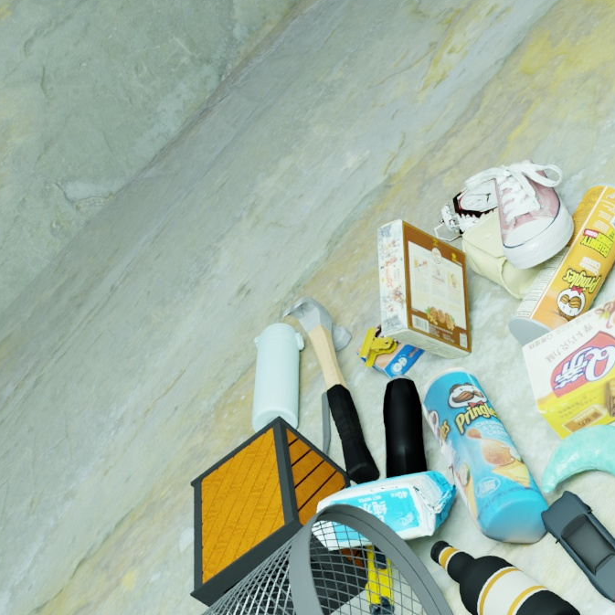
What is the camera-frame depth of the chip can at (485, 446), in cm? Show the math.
Edges: (442, 372), (532, 543)
Real size across the view ≈ 20.8 cm
Size in pixels = √((532 − 442)² + (543 − 372)²) = 193 px
Focal length ≈ 840 px
Distance = focal length × real size ÷ size in pixels = 840 × 20.8 ÷ 193 = 90.5 cm
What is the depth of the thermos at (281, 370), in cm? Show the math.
Edges: (272, 323), (268, 424)
Real size across the view ≈ 15.3 cm
Size in pixels = √((272 − 268)² + (424 − 323)²) = 101 px
Distance = focal length × real size ÷ size in pixels = 840 × 15.3 ÷ 101 = 127.2 cm
